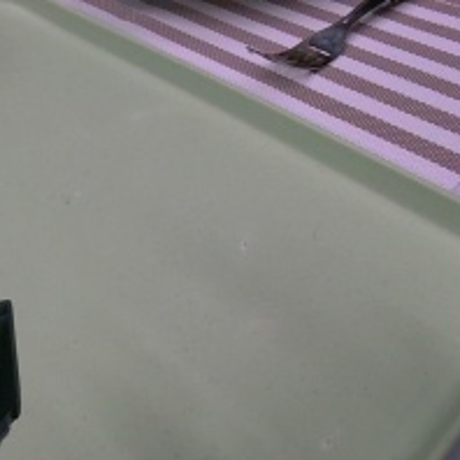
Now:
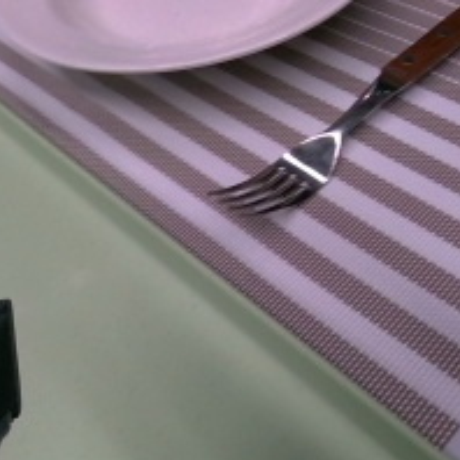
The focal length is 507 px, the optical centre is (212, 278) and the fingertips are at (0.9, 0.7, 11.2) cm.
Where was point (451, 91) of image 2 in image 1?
[432, 5]
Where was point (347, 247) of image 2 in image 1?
[354, 94]
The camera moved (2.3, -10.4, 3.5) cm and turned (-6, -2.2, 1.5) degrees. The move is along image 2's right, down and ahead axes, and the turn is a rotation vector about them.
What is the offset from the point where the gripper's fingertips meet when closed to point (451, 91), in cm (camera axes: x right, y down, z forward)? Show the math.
Same point in image 1: (432, 5)
Lens distortion: small
Corrected for the turn = (432, 5) rotated by (6, 2.2, -1.5) degrees = (463, -80)
Parallax in y = -80 − 91 = -171 px
Pixels from centre = -80 − 278 = -358 px
Depth = (focal length × move down − pixels from centre × move ahead) ÷ parallax = (507 × (-10.4) − (-358) × 3.5) ÷ (-171) = (-5272.8 − (-1253)) ÷ (-171) = -4019.8 ÷ (-171) = 23.5 cm
Right of the camera = (x − centre x) × depth ÷ focal length = (451 − 212) × 23.5 ÷ 507 = 11.1 cm
Down from the camera = (y − centre y) × depth ÷ focal length = (91 − 278) × 23.5 ÷ 507 = -8.7 cm
Offset = (right, down, depth) − fingertips = (11.1, -8.7, 23.5) − (0.9, 0.7, 11.2) = (10.2, -9.4, 12.3) cm
If I closed now, would that point be between the fingertips? no
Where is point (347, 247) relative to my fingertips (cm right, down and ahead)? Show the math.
Same point in image 1: (354, 94)
Lens distortion: small
Corrected for the turn = (354, 94) rotated by (6, 2.2, -1.5) degrees = (376, 24)
Parallax in y = 24 − 247 = -223 px
Pixels from centre = 24 − 278 = -254 px
Depth = (focal length × move down − pixels from centre × move ahead) ÷ parallax = (507 × (-10.4) − (-254) × 3.5) ÷ (-223) = (-5272.8 − (-889)) ÷ (-223) = -4383.8 ÷ (-223) = 19.7 cm
Right of the camera = (x − centre x) × depth ÷ focal length = (347 − 212) × 19.7 ÷ 507 = 5.2 cm
Down from the camera = (y − centre y) × depth ÷ focal length = (247 − 278) × 19.7 ÷ 507 = -1.2 cm
Offset = (right, down, depth) − fingertips = (5.2, -1.2, 19.7) − (0.9, 0.7, 11.2) = (4.3, -1.9, 8.5) cm
If I closed now, would that point be between the fingertips? no
